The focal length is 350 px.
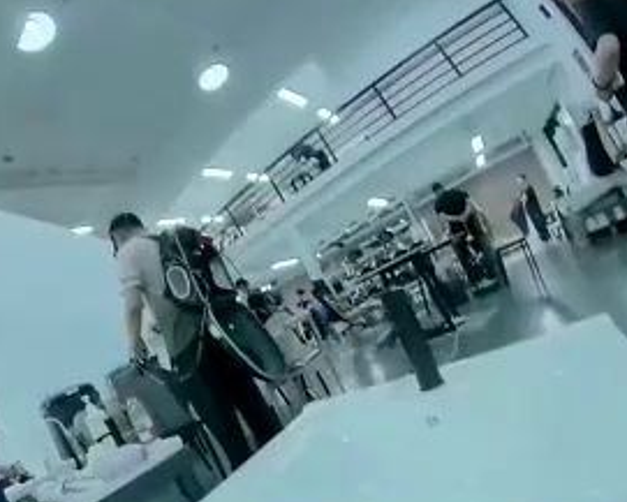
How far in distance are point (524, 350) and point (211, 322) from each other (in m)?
1.115

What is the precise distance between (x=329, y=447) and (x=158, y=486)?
0.645m

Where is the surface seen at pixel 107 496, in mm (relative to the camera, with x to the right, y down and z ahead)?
(-515, 613, 642)

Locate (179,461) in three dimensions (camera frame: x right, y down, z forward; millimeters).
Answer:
(-389, 625, 874)

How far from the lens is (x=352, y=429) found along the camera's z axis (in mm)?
545

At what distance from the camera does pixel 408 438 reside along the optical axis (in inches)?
17.01

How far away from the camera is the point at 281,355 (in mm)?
1539

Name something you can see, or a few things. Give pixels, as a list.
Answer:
- table (82, 475)

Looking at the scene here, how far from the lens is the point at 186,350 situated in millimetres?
1432

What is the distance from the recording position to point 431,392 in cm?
56.5

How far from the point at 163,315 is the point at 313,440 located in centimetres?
112.1

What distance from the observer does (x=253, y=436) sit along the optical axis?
4.878 feet

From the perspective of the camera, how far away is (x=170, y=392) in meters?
1.455

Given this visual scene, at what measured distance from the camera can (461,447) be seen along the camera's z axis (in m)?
0.351
